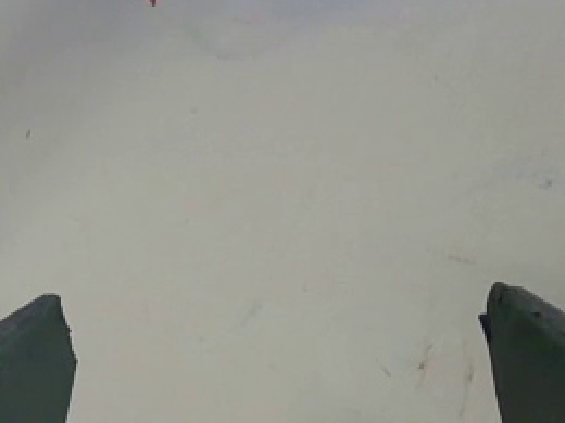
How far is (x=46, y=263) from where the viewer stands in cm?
41.5

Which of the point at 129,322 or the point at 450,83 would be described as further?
the point at 129,322

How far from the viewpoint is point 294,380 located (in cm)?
29.4

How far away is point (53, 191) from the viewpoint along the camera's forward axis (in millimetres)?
440

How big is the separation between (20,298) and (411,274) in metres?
0.217

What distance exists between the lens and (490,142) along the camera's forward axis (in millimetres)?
290

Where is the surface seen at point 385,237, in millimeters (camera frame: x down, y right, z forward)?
(9, 36, 298)

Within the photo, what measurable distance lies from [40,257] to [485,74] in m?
0.237

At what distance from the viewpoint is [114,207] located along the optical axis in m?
0.402

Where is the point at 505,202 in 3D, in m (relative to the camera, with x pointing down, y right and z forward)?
(-0.003, 0.073, 0.276)

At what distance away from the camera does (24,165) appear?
18.57 inches

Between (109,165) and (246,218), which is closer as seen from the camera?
(246,218)

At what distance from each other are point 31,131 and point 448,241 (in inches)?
11.36

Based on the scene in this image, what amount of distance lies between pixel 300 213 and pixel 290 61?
8.1 centimetres

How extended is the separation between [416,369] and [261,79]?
165 mm

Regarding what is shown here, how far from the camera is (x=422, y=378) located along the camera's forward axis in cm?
26.5

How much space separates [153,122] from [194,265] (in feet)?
0.318

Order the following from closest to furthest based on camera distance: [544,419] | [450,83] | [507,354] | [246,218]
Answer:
[544,419] < [507,354] < [450,83] < [246,218]

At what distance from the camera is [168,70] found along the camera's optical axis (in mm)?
430

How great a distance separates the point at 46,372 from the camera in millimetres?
132

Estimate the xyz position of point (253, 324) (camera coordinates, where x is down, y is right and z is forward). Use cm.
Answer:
(4.2, -1.1, 31.7)

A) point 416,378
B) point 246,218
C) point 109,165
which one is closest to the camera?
point 416,378

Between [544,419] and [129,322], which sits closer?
[544,419]
